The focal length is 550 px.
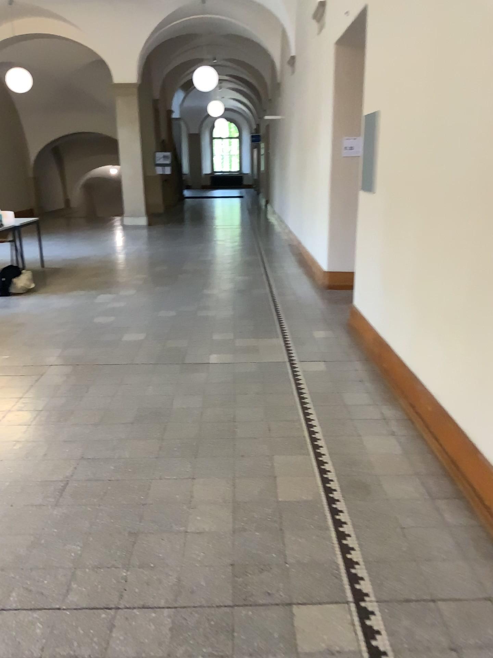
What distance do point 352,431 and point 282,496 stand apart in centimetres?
76

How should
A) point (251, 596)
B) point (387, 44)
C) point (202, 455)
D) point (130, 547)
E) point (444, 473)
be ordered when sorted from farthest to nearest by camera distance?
1. point (387, 44)
2. point (202, 455)
3. point (444, 473)
4. point (130, 547)
5. point (251, 596)

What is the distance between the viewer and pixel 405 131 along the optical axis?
333 cm

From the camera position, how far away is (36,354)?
4422 mm

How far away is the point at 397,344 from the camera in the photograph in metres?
3.60

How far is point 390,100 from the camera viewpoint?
370 cm

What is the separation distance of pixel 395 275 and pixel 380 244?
0.47 meters

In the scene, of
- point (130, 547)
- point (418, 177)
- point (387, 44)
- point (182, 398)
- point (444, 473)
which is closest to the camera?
point (130, 547)

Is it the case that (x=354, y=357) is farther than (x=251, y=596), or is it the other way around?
(x=354, y=357)

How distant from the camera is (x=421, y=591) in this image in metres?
1.95

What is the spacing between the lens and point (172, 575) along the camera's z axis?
6.68 ft

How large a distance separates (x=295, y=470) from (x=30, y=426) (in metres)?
1.58

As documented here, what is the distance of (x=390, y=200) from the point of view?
147 inches

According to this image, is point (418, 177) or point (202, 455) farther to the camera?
point (418, 177)

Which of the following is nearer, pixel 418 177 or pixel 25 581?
pixel 25 581

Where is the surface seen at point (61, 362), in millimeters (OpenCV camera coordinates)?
(-1424, 315, 4242)

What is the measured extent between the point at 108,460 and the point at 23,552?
0.72 m

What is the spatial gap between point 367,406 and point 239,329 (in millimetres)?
1793

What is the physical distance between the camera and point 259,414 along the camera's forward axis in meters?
3.35

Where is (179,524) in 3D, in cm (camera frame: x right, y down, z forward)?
(-28, 86, 233)

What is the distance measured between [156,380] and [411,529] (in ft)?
6.94

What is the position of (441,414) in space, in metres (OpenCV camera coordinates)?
(1.01, 0.48, 2.83)

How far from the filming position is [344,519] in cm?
234
